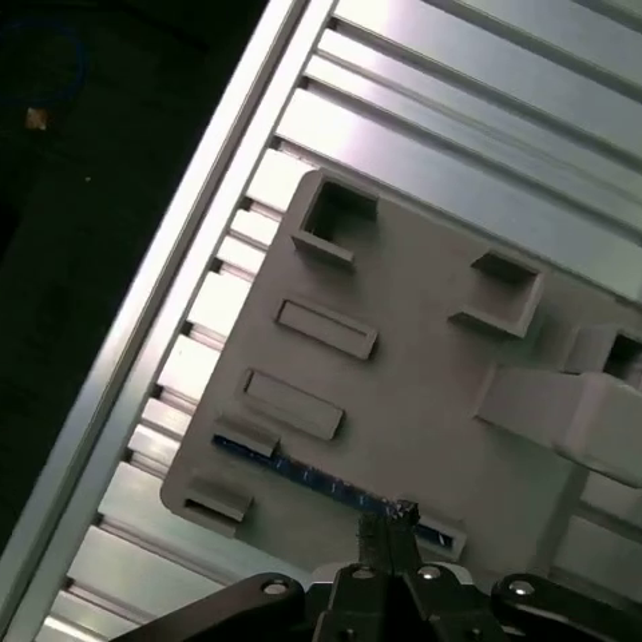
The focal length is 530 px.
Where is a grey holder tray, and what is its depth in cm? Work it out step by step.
Position in the image: (383, 317)
Endpoints: (232, 332), (567, 479)
Size in the image = √((567 - 232)² + (479 - 332)²) = 366 px
Real size ≈ 20.6 cm
Distance from the camera = focal length · real size / size in the image = 530 · 20.6 / 366 = 29.8 cm
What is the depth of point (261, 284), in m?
0.298
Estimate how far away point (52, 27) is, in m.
1.136
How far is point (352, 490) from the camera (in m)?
0.286
